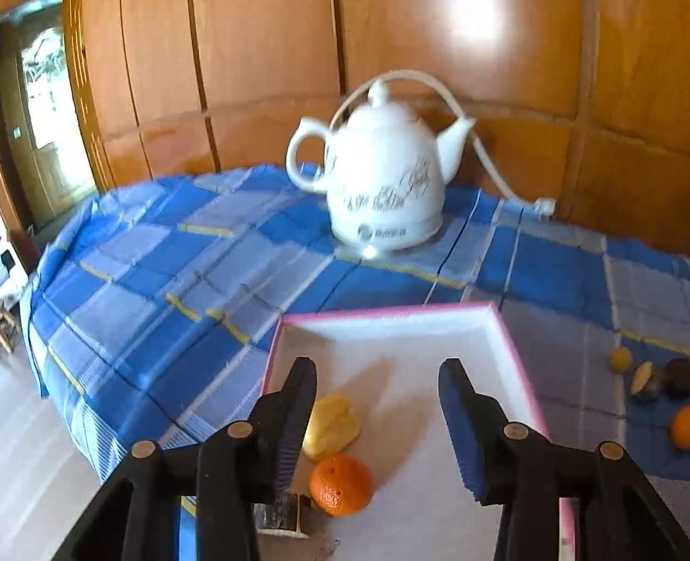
How far apart are point (321, 434) and point (651, 322) in real space, point to point in mm?
Answer:
about 365 millimeters
Depth of point (403, 530) from the viewer in mm?
Answer:
about 161 millimeters
Point (447, 206) or point (651, 322): which one is farther away from the camera?
Answer:
point (447, 206)
Is point (321, 434) set back farther from the camera than point (225, 88)?
Answer:
no
Which object has the greater depth, point (331, 32) or point (116, 424)?
Answer:
point (331, 32)
